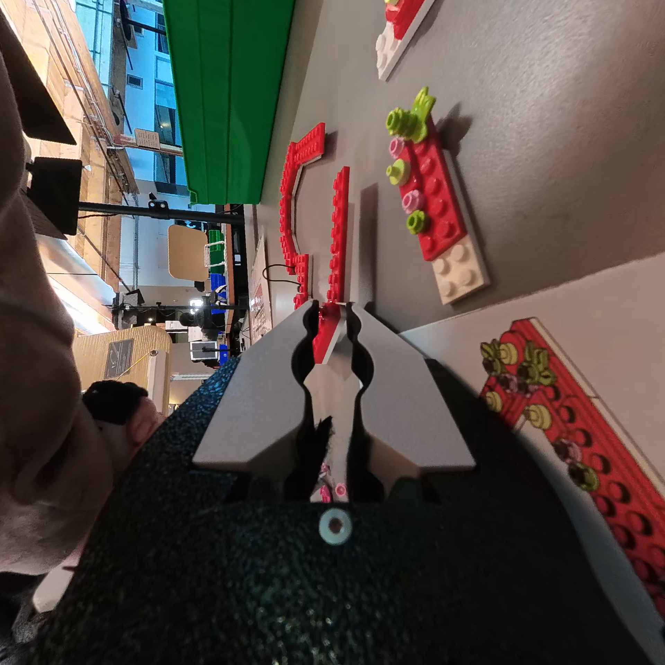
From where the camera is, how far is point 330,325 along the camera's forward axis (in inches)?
5.59

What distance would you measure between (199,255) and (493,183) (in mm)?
2056

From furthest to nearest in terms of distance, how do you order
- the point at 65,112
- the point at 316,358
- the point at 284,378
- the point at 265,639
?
1. the point at 65,112
2. the point at 316,358
3. the point at 284,378
4. the point at 265,639

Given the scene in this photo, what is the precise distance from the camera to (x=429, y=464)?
2.50 inches

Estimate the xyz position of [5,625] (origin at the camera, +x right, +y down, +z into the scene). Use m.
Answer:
(-0.159, 0.142, 0.136)

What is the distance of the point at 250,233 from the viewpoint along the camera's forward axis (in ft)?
1.867

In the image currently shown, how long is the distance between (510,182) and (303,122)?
21.9 centimetres

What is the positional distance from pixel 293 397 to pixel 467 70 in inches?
4.37

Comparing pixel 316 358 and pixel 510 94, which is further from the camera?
pixel 316 358

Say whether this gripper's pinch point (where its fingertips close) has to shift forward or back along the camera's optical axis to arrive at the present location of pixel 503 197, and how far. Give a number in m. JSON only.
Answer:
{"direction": "back", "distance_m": 0.077}

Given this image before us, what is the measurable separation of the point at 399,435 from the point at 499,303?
0.045 m

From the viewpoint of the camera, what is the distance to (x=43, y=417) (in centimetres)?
12.1

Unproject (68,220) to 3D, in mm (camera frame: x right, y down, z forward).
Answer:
(-503, -214, 532)

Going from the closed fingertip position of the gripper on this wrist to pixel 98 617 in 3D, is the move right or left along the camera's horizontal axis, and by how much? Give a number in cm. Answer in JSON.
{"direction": "left", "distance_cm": 3.4}

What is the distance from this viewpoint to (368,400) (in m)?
0.079

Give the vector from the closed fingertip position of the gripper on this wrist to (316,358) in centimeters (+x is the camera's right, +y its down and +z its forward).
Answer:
(-1.0, 3.0, 1.0)

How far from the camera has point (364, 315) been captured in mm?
119

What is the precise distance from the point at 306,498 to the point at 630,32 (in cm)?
22.4

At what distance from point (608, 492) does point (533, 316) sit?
0.039 metres

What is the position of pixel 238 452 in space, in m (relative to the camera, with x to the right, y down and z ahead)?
(-0.022, 0.028, 0.065)

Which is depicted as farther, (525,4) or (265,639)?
(525,4)

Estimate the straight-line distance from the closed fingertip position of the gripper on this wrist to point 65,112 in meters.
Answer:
7.711

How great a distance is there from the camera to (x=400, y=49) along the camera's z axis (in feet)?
0.360

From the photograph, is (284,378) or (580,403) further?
(284,378)

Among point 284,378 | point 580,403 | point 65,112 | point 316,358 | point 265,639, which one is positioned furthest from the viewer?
point 65,112

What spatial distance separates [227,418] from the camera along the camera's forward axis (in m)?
0.074

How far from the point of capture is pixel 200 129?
318 mm
